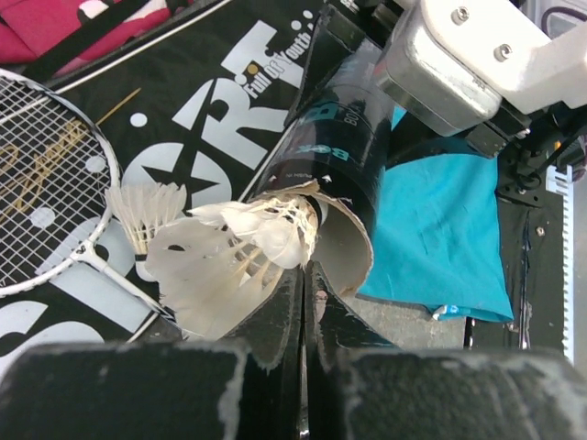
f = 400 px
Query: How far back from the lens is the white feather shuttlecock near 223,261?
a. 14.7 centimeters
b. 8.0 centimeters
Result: a.
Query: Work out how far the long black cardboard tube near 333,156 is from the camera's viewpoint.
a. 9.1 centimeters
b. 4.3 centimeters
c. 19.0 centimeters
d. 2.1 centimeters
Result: c.
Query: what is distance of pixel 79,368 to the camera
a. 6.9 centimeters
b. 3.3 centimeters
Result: b.
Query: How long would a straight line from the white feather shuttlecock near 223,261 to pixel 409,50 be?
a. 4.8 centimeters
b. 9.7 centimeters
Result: b.
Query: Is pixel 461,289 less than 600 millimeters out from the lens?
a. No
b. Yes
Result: b.
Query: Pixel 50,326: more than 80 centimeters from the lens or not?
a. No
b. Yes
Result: a.
